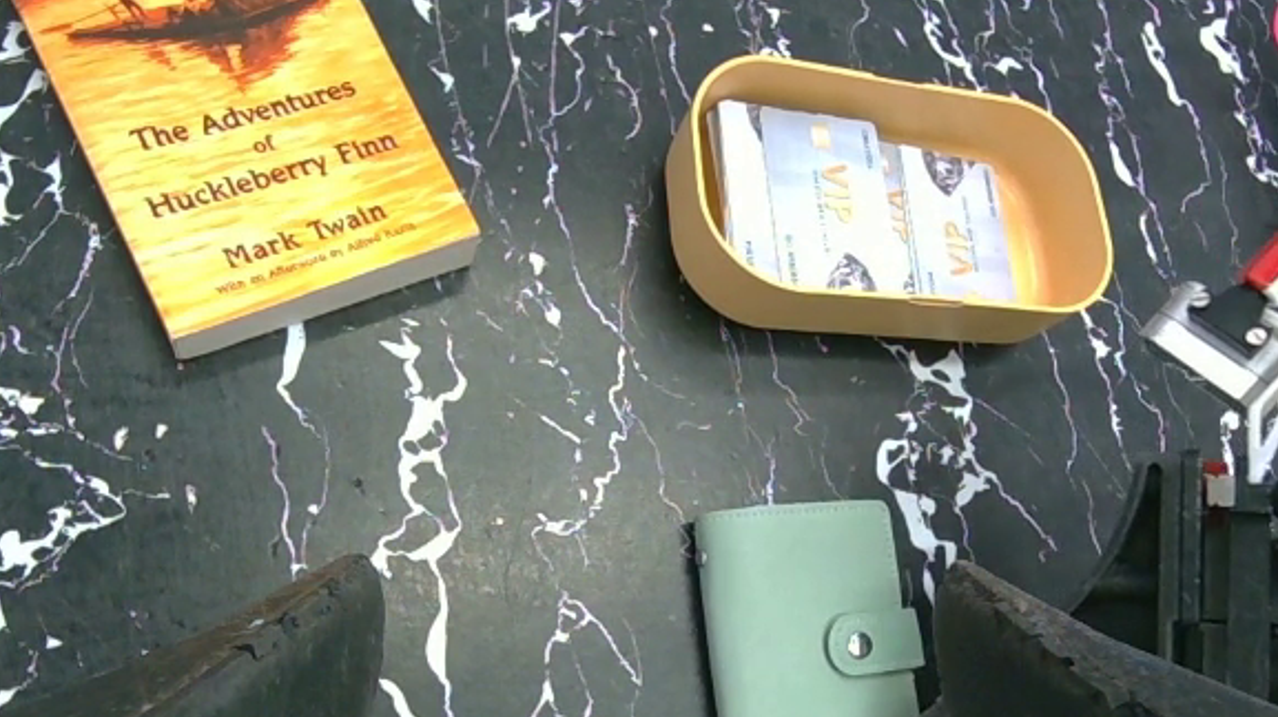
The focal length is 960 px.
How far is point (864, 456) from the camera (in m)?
0.389
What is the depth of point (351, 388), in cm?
32.8
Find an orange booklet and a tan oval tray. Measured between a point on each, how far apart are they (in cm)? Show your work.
Orange booklet: at (280, 191), depth ~ 31.8 cm
Tan oval tray: at (984, 127), depth ~ 42.5 cm
Gap in the image plane ~ 27.7 cm
Depth gap = 42.5 - 31.8 = 10.7 cm
Straight-line distance = sqrt(gap in the image plane**2 + depth gap**2) = sqrt(27.7**2 + 10.7**2) = 29.7 cm
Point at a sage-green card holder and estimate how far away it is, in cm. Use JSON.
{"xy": [816, 645], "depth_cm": 34.0}
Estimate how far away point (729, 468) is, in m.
0.367
